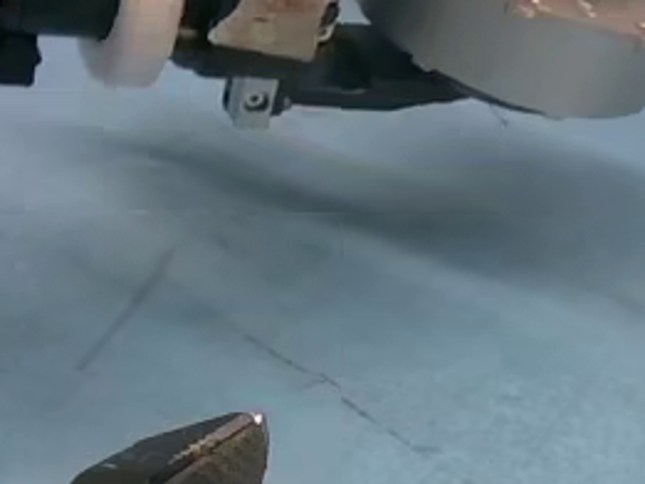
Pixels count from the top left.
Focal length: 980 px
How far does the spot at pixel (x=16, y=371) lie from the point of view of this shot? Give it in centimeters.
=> 23.7 centimeters
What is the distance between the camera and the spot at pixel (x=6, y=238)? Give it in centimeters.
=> 28.8 centimeters
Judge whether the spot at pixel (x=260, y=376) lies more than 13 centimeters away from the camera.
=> yes
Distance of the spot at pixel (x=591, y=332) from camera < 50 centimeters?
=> yes
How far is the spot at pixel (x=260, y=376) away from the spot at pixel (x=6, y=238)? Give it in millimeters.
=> 93 millimeters
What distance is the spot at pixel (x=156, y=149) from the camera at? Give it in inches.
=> 13.4 inches
